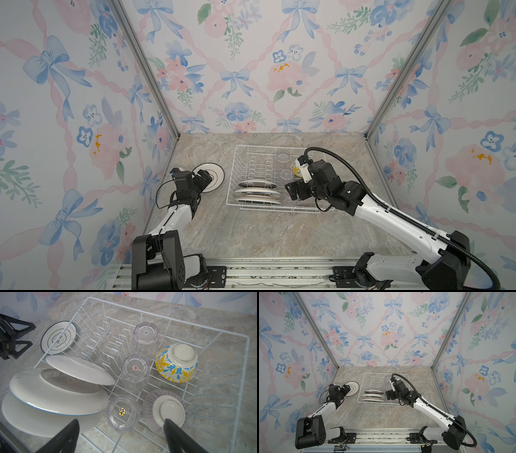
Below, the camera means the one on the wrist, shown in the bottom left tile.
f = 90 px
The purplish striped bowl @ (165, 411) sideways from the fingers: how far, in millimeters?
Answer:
For the fingers to line up with the purplish striped bowl @ (165, 411), the hand should shift 97 mm to the right.
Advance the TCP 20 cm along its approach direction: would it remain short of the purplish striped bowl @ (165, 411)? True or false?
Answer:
false
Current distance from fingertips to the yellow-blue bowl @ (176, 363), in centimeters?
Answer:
Straight-line range from the fingertips to the yellow-blue bowl @ (176, 363): 21.5 cm.
